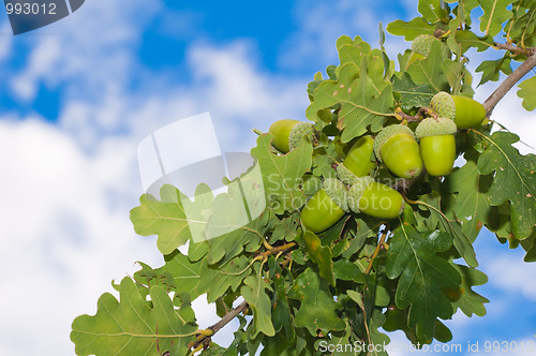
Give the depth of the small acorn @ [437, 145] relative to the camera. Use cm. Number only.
35
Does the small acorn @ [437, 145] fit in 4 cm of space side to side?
yes
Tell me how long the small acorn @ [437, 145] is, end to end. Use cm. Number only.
3
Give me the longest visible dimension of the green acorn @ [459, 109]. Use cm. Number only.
3
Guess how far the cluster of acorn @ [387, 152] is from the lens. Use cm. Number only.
35
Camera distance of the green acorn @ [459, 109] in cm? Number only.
36
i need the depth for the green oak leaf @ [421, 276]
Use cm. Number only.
36
